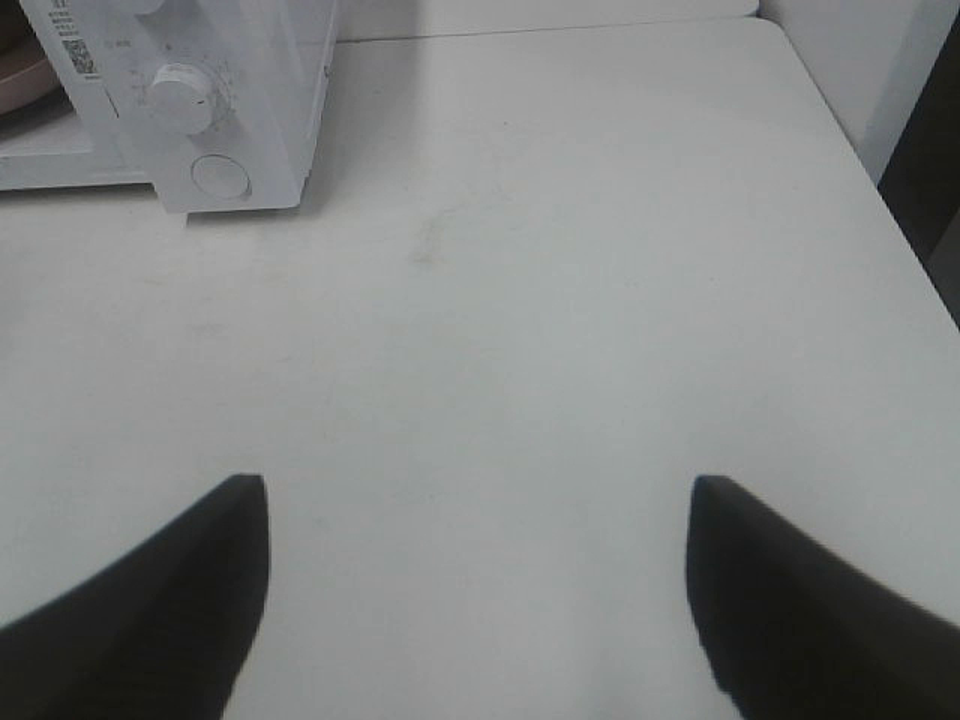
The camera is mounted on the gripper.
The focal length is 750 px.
With respect to the gripper tips, the lateral displacement of the round white knob @ [185, 98] is 16 centimetres left.
To line up on the round white knob @ [185, 98], the camera view shows the gripper should go up.
The lateral move that lines the hand up with the round button @ [221, 176] is 16 centimetres left.
For the fingertips to be even with the round white knob @ [185, 98], the arm must advance 35 centimetres.
